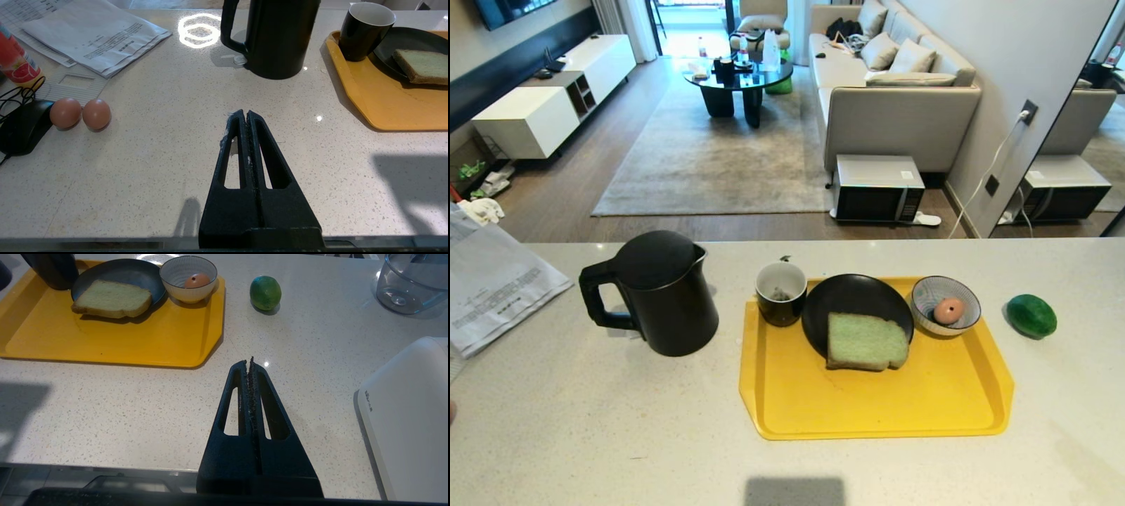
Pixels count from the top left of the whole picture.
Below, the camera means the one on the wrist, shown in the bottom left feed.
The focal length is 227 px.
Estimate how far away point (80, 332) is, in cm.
43.9
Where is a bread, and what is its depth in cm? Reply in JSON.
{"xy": [112, 298], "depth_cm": 44.8}
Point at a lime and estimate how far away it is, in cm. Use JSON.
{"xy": [265, 292], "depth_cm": 45.7}
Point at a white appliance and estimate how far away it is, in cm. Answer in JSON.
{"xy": [406, 411], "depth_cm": 27.0}
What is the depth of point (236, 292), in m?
0.531
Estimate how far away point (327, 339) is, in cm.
46.7
